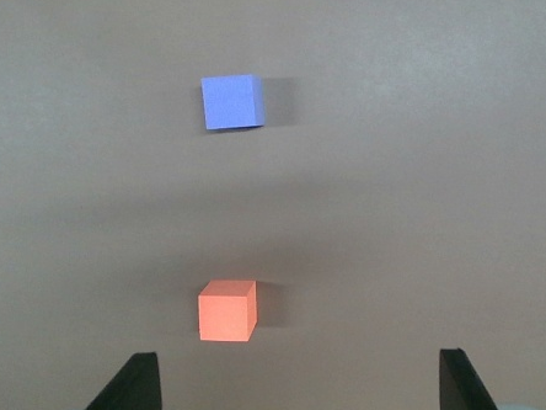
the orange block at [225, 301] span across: 7.3 cm
